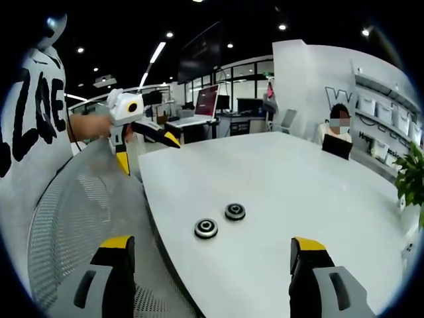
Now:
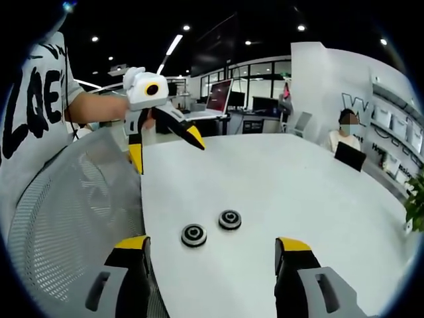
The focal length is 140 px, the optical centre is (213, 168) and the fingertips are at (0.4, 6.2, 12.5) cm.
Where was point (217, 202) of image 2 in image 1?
[220, 197]
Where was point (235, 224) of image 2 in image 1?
[240, 215]
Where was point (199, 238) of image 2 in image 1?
[211, 230]
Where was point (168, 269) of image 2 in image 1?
[187, 261]
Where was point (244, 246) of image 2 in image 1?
[251, 233]
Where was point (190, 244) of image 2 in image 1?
[203, 236]
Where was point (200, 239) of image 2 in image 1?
[212, 231]
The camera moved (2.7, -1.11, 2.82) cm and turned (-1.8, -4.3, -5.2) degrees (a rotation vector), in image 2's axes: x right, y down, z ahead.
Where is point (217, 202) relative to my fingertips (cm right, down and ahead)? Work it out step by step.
In image 1: (220, 197)
Lens distortion: small
With the camera's turn undone = (220, 197) rotated by (1.8, 4.3, 5.2) degrees = (228, 194)
Disparity in x = 228 - 217 = 11 px
Pixels from centre = 228 - 213 = 15 px
Depth = (focal length * move right - pixels from centre * move ahead) / disparity = (140 * 2.7 - 15 * 2.82) / 11 = (378 - 42.3) / 11 = 335.7 / 11 = 30.5 cm
Right of the camera: about 1.0 cm
Down from the camera: about 7.5 cm
Offset = (right, down, depth) - fingertips = (1.0, 7.5, 30.5) - (0.4, 6.2, 12.5) = (0.6, 1.3, 18.0) cm
Between the fingers? no
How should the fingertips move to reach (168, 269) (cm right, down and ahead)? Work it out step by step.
In image 1: (187, 261)
Lens distortion: too large to triangulate
Depth by eye: about 16.4 cm
Right of the camera: about -6.8 cm
Down from the camera: about 15.3 cm
Offset = (right, down, depth) - fingertips = (-6.8, 15.3, 16.4) - (0.4, 6.2, 12.5) = (-7.2, 9.1, 3.9) cm
Between the fingers? no
